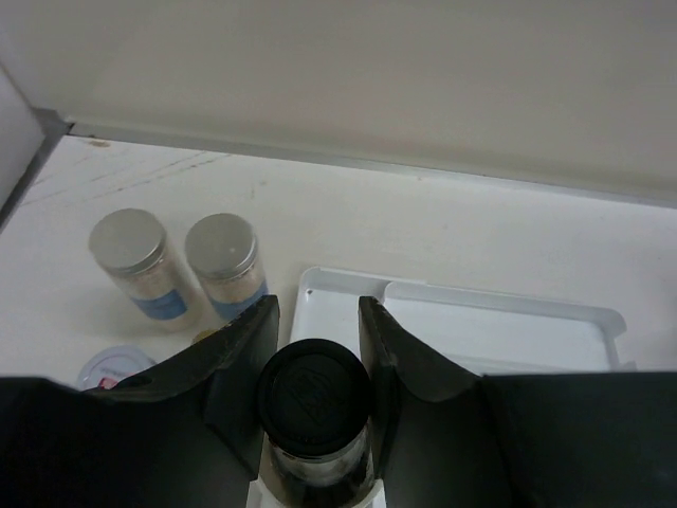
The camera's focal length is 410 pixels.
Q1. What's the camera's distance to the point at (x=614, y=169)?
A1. 22.3 inches.

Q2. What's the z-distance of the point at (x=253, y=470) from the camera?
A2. 4.3 inches.

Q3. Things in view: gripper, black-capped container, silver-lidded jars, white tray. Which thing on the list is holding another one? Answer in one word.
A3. Gripper

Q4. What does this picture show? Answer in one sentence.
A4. It shows a robot-style gripper grasping a container with a black lid, with silver-lidded jars and a white tray on a pale surface around it.

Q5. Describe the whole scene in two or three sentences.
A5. A dark gripper holds a black-capped container over a white surface, with a white tray beneath and to the right. To the left stand two clear jars with silver lids and blue bands, near a round light-coloured lid-like object. A plain pale wall or panel runs along the back.

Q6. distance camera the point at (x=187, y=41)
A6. 18.8 inches.

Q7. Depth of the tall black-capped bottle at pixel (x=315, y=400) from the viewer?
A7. 4.2 inches.

